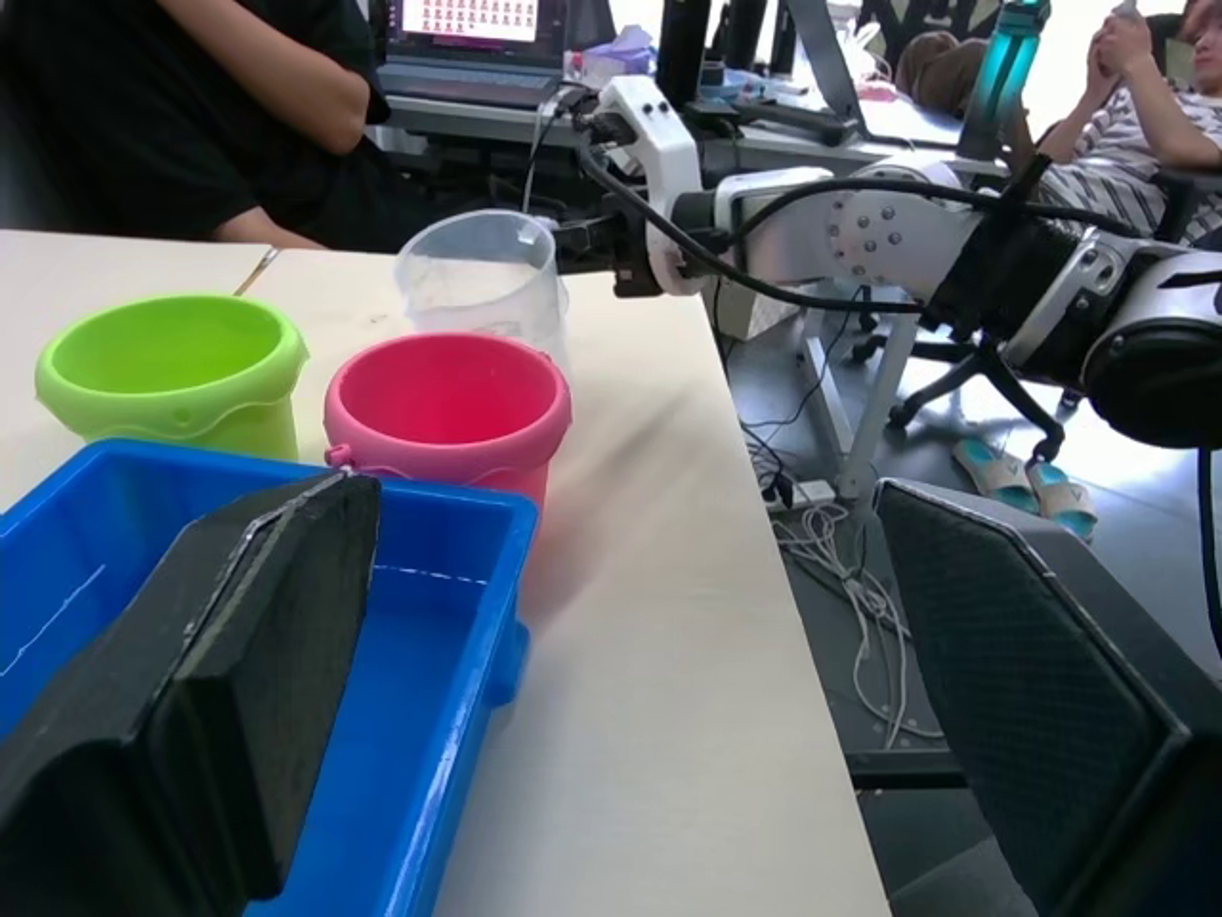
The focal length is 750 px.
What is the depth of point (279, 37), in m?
0.89
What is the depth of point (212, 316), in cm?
40.5
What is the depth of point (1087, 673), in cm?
6.1
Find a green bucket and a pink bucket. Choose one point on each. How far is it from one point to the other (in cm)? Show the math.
Green bucket: at (188, 371), depth: about 41.3 cm
Pink bucket: at (451, 409), depth: about 40.2 cm
Gap across the image: about 15.0 cm
Depth gap = 41.3 - 40.2 = 1.1 cm
Distance = sqrt(gap across the image^2 + depth gap^2) = sqrt(15.0^2 + 1.1^2) = 15.0 cm
